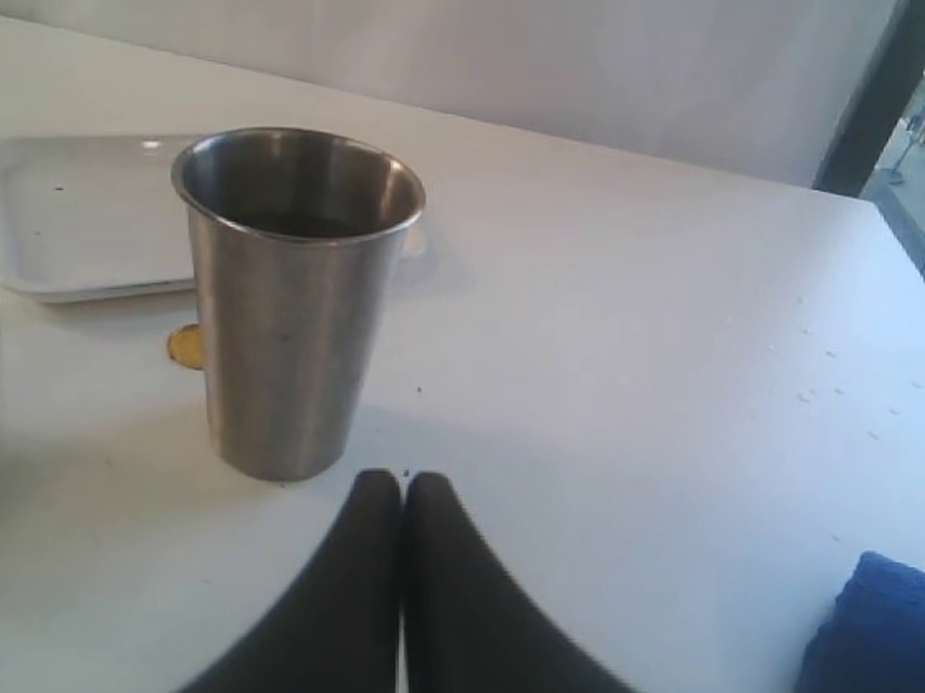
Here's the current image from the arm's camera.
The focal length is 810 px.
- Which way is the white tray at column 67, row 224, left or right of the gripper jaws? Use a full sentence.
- With the gripper as reference, the white tray at column 67, row 224 sits to the left.
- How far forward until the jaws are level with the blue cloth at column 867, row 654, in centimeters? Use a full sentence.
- Along where the gripper points, the separation between its tips and the blue cloth at column 867, row 654 is 11.9 cm.
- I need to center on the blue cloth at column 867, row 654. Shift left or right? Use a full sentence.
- To line up with the blue cloth at column 867, row 654, the gripper must shift right.
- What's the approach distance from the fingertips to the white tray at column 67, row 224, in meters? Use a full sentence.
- Depth-wise, along the approach, the white tray at column 67, row 224 lies in front of the fingers by 0.379 m.
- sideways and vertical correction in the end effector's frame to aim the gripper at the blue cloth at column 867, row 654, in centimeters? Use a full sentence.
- Aligning the claw with the blue cloth at column 867, row 654 in the gripper's own frame takes 15.9 cm right and 12.3 cm down.
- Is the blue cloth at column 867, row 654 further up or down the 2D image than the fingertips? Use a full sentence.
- In the 2D image, the blue cloth at column 867, row 654 appears further down.
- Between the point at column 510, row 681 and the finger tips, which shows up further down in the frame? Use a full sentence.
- The point at column 510, row 681 is further down in the frame.
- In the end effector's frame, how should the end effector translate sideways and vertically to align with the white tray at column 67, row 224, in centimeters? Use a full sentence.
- The alignment correction needed for the white tray at column 67, row 224 in the end effector's frame is 19.0 cm left and 3.3 cm down.
